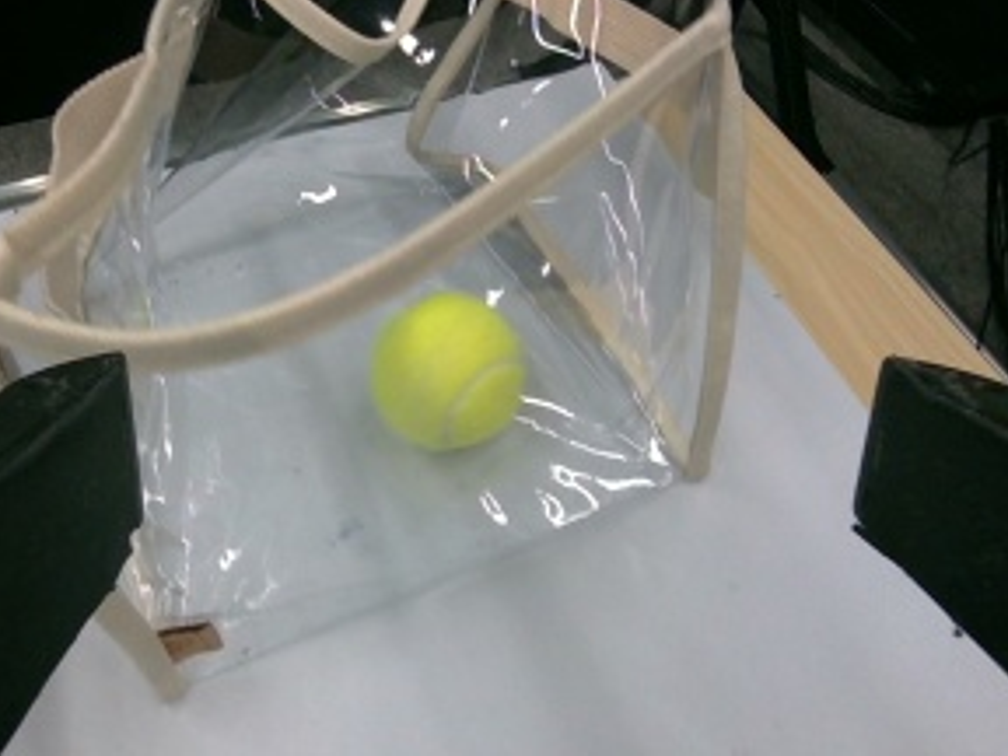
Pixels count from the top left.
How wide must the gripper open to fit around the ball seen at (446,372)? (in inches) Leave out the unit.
2.8
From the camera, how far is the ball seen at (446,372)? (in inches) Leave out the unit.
13.1
